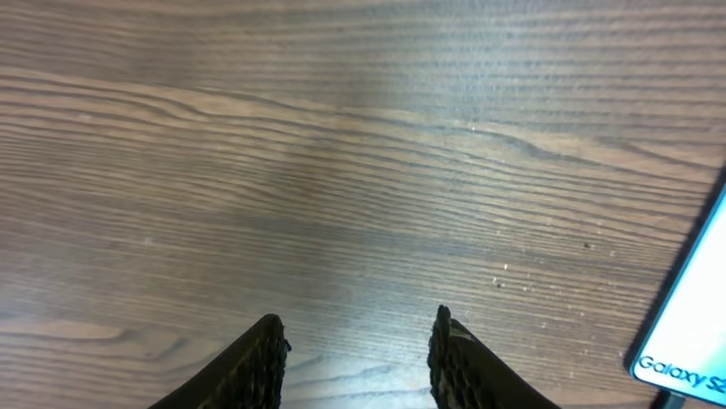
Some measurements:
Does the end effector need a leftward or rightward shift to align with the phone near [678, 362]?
I'd say right.

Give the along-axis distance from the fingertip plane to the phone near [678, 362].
Something like 9.3 centimetres.

